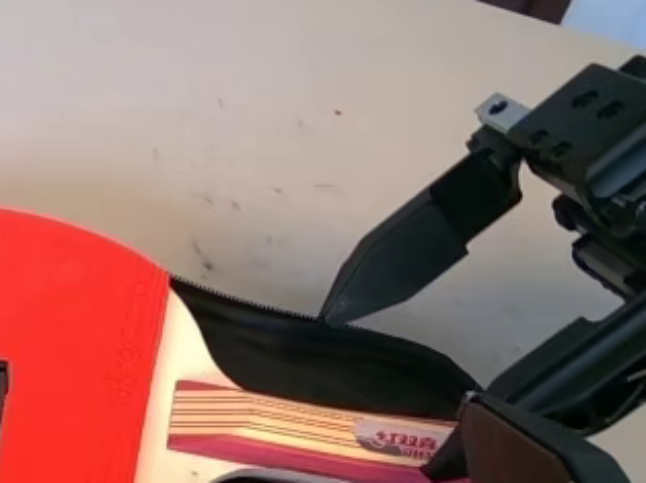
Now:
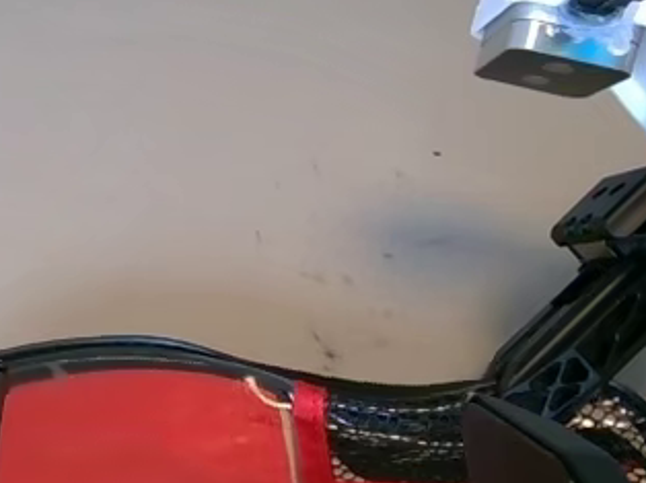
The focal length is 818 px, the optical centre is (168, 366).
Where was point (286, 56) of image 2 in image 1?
[208, 3]
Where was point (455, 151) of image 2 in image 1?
[354, 112]
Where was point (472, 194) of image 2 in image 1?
[364, 151]
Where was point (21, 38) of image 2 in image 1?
out of view
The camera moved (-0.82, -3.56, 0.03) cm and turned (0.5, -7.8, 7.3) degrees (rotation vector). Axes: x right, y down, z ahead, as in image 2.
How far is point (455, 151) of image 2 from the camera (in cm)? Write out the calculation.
Match in image 1: (354, 112)
Lens distortion: small
Without the rotation = (354, 112) rotated by (-0.5, 7.8, -7.3) degrees = (439, 81)
Shift in y = 81 - 151 = -70 px
Pixels from centre = 81 - 366 = -285 px
Depth = (focal length * move down - pixels from centre * move ahead) / shift = (818 * (-3.56) - (-285) * 0.03) / (-70) = (-2912.08 - (-8.55)) / (-70) = -2903.53 / (-70) = 41.5 cm
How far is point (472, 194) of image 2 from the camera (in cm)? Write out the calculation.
Match in image 1: (364, 151)
Lens distortion: small
Without the rotation = (364, 151) rotated by (-0.5, 7.8, -7.3) degrees = (455, 119)
Shift in y = 119 - 194 = -75 px
Pixels from centre = 119 - 366 = -247 px
Depth = (focal length * move down - pixels from centre * move ahead) / shift = (818 * (-3.56) - (-247) * 0.03) / (-75) = (-2912.08 - (-7.41)) / (-75) = -2904.67 / (-75) = 38.7 cm
